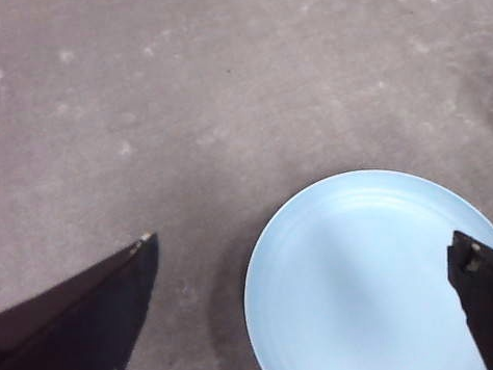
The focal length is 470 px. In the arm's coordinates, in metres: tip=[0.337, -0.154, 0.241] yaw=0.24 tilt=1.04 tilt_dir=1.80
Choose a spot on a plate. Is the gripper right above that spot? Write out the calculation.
Plate: at (355, 318)
Where the gripper would land: below the picture
Offset right in the picture ≈ 0.041 m
Offset up in the picture ≈ 0.061 m
Picture right, in the arm's axes = (cos(yaw), sin(yaw)) = (cos(0.24), sin(0.24)) = (0.971, 0.238)
Picture up, in the arm's axes = (-sin(yaw), cos(yaw)) = (-0.238, 0.971)
Move = offset right · picture right + offset up · picture up = 0.041 · (0.971, 0.238) + 0.061 · (-0.238, 0.971) = (0.025, 0.069) m
Target = tip + move = (0.337, -0.154) + (0.025, 0.069) = (0.362, -0.085) m
Distance to move = √(0.025² + 0.069²) = 0.073 m
Lined up (within 0.02 m)? 0.073 ≥ 0.02, so no
